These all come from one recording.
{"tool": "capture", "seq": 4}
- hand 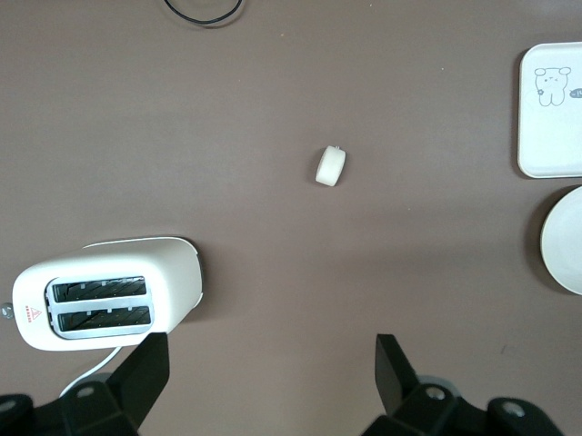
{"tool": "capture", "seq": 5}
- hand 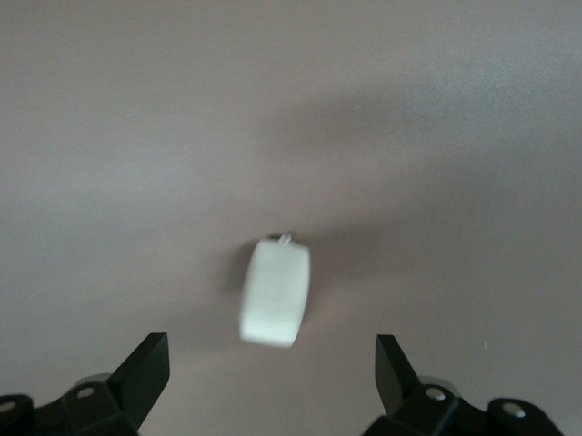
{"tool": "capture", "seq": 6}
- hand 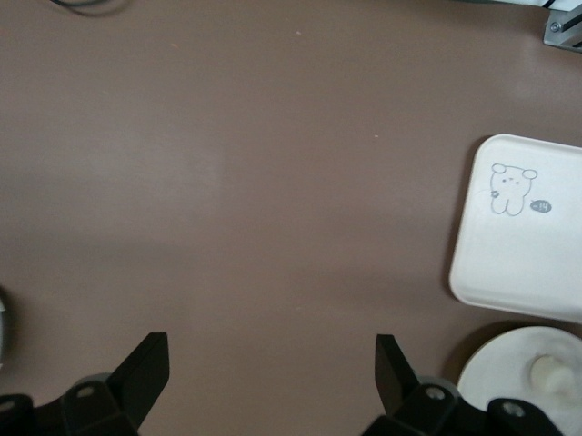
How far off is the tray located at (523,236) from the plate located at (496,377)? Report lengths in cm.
19.2
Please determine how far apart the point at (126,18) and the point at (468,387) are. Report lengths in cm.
64.8
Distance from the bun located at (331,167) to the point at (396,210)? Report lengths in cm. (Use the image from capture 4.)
14.2
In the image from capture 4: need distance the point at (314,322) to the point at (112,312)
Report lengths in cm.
33.5
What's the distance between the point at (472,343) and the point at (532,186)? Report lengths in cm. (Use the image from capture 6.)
22.1
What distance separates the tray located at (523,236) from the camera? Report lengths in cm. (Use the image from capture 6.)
45.5
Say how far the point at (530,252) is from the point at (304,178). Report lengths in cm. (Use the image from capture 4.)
42.5
